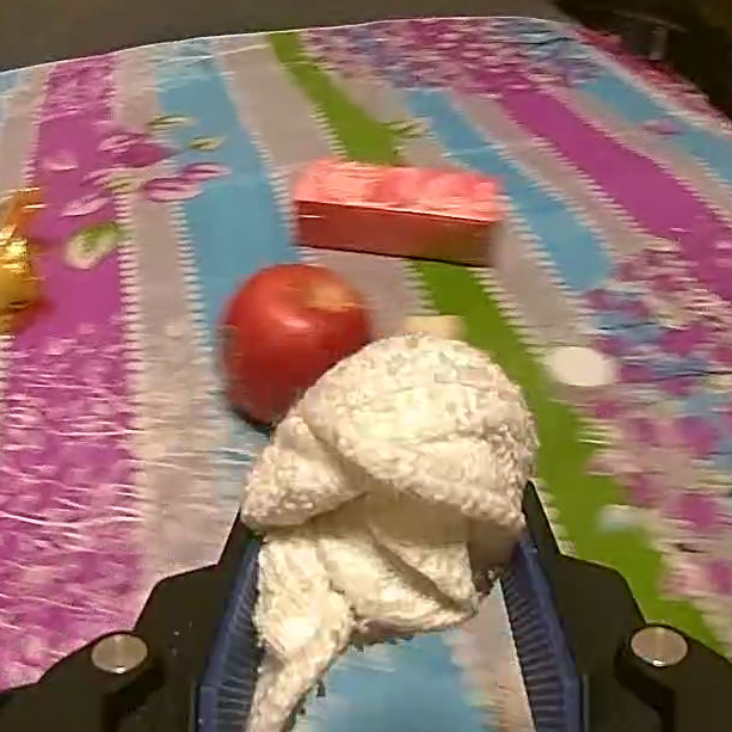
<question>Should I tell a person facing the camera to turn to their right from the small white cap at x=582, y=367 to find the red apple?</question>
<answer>yes</answer>
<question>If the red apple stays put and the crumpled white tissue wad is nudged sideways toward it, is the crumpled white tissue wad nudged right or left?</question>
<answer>left</answer>
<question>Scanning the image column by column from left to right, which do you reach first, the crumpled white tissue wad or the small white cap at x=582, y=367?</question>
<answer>the crumpled white tissue wad</answer>
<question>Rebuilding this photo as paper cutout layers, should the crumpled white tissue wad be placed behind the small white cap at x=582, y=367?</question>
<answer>no</answer>
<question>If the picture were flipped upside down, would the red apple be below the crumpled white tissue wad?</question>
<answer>yes</answer>
